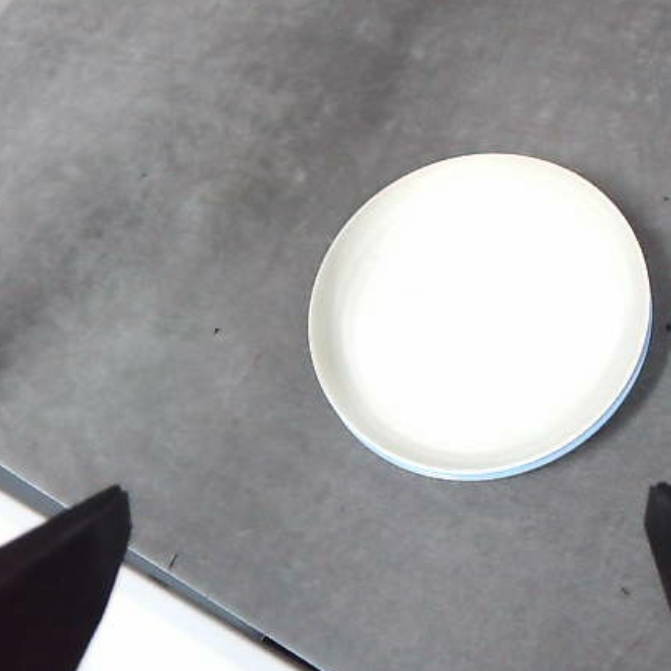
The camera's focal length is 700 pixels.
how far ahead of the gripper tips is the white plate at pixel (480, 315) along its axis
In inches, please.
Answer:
12.1 inches.
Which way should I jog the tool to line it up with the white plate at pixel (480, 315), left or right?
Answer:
My answer: right.
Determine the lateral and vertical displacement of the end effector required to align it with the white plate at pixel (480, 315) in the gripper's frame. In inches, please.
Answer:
Move 2.3 inches to the right and 2.8 inches down.
